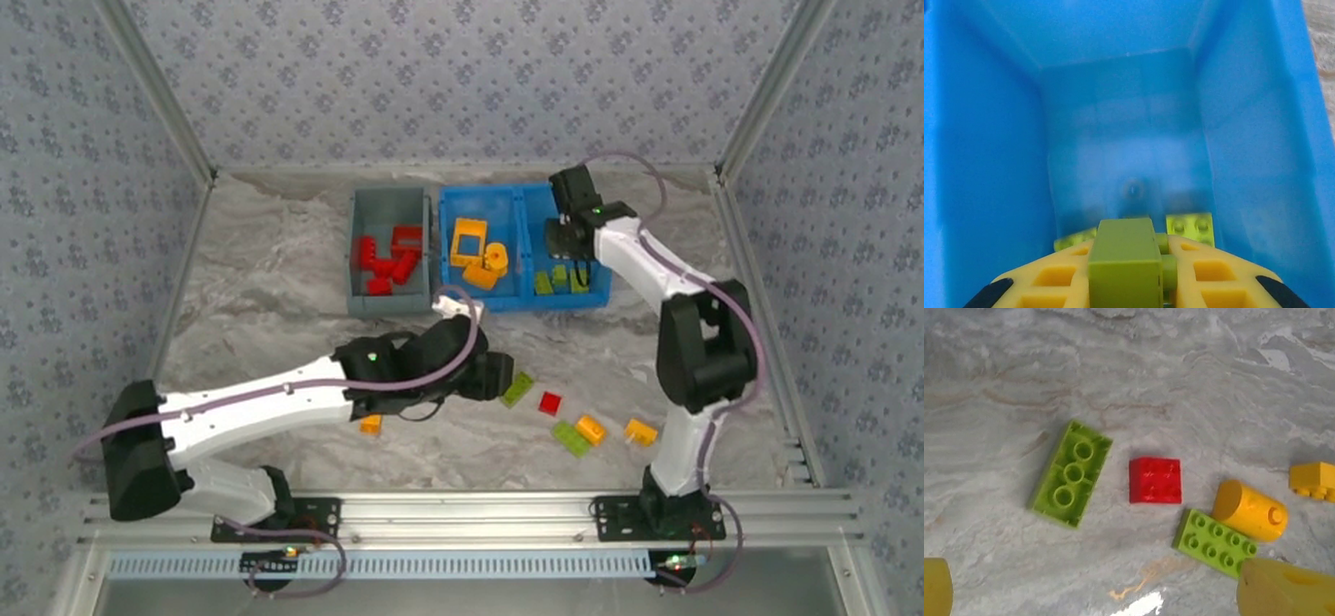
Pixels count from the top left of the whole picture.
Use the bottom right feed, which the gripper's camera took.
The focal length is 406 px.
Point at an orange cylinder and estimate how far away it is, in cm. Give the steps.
Position in the image: (1249, 509)
Edges: (1240, 531), (1259, 493)
Size in pixels = √((1259 - 1240)² + (531 - 493)²) = 42 px
Actual size ≈ 3.2 cm
Distance from the camera = focal length × actual size / size in pixels = 406 × 3.2 / 42 = 30.9 cm
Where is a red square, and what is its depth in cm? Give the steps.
Position in the image: (1155, 480)
Edges: (1129, 480), (1181, 480)
Size in pixels = 1181 - 1129 = 52 px
Actual size ≈ 3.6 cm
Distance from the camera = focal length × actual size / size in pixels = 406 × 3.6 / 52 = 28.1 cm
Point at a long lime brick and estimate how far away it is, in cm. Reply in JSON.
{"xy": [1073, 473], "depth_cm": 26.3}
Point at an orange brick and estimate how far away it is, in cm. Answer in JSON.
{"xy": [1327, 481], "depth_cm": 31.3}
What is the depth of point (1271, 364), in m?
0.36
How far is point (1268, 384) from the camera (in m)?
0.35
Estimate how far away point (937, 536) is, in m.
0.24
